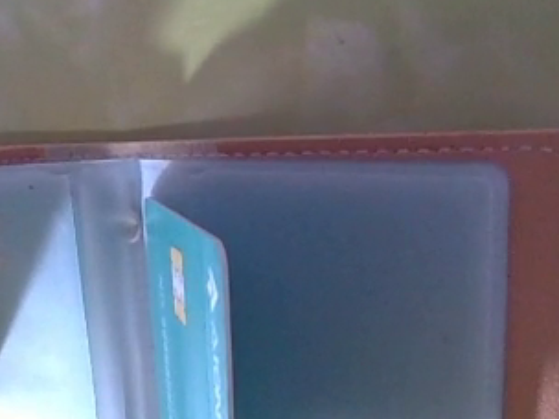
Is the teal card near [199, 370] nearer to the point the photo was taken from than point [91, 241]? yes
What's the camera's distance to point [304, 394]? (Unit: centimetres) Approximately 12.1 centimetres.
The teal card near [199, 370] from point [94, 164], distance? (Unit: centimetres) They're about 4.7 centimetres apart.
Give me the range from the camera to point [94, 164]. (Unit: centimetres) 13.7 centimetres or so.
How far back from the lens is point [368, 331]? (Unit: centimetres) About 11.5 centimetres.
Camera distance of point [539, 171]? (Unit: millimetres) It's 105 millimetres away.
